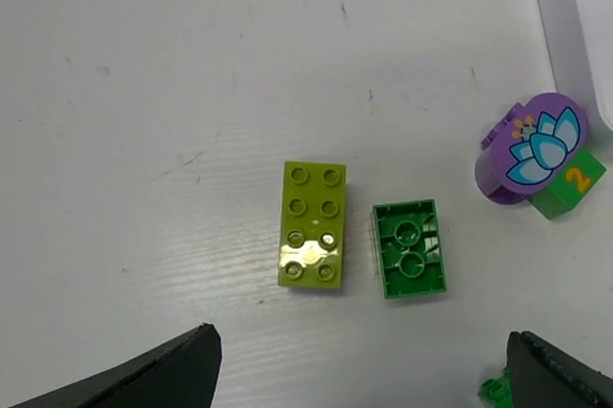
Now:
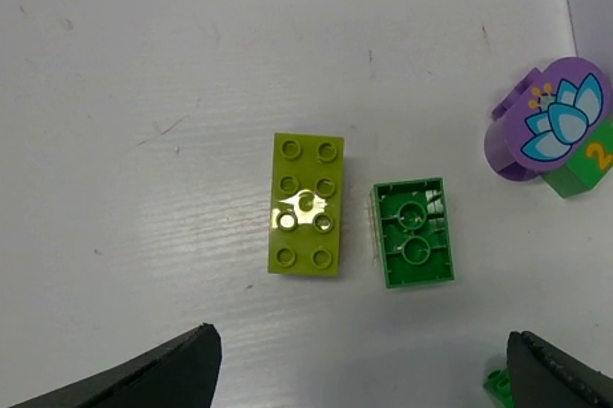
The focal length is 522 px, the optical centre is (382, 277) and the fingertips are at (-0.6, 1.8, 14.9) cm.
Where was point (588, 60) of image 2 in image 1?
[565, 95]
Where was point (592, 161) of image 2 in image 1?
[571, 184]
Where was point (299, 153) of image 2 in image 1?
[306, 178]
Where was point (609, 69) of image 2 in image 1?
[584, 103]
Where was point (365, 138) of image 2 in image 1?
[365, 167]
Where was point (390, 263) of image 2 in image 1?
[388, 277]
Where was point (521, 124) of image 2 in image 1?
[506, 152]
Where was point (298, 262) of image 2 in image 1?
[305, 275]
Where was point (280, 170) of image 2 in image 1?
[289, 193]
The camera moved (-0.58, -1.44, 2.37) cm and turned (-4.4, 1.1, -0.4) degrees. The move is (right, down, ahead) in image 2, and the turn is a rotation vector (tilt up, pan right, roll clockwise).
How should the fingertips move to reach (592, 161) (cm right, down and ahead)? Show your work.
Match in image 1: (571, 184)
Lens distortion: small
Without the rotation = (571, 184) rotated by (4.4, -1.1, 0.4) degrees = (564, 144)
Disparity in x = 564 - 592 = -28 px
Pixels from centre = 564 - 382 = 182 px
Depth = (focal length × move right - pixels from centre × move ahead) / disparity = (522 × (-0.58) - 182 × 2.37) / (-28) = (-302.76 - 431.34) / (-28) = -734.1 / (-28) = 26.2 cm
Right of the camera = (x - centre x) × depth / focal length = (592 - 382) × 26.2 / 522 = 10.5 cm
Down from the camera = (y - centre y) × depth / focal length = (161 - 277) × 26.2 / 522 = -5.8 cm
From the fingertips = (right, down, depth) - fingertips = (10.5, -5.8, 26.2) - (-0.6, 1.8, 14.9) = (11.1, -7.6, 11.3) cm
Is that point where the fingertips would close? no
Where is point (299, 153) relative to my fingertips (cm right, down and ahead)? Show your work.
Match in image 1: (306, 178)
Lens distortion: small
Without the rotation = (306, 178) rotated by (4.4, -1.1, 0.4) degrees = (295, 135)
Disparity in y = 135 - 153 = -18 px
Pixels from centre = 135 - 277 = -142 px
Depth = (focal length × move down - pixels from centre × move ahead) / disparity = (522 × (-1.44) - (-142) × 2.37) / (-18) = (-751.68 - (-336.54)) / (-18) = -415.14 / (-18) = 23.1 cm
Right of the camera = (x - centre x) × depth / focal length = (299 - 382) × 23.1 / 522 = -3.7 cm
Down from the camera = (y - centre y) × depth / focal length = (153 - 277) × 23.1 / 522 = -5.5 cm
From the fingertips = (right, down, depth) - fingertips = (-3.7, -5.5, 23.1) - (-0.6, 1.8, 14.9) = (-3.1, -7.3, 8.2) cm
Is that point where the fingertips would close? no
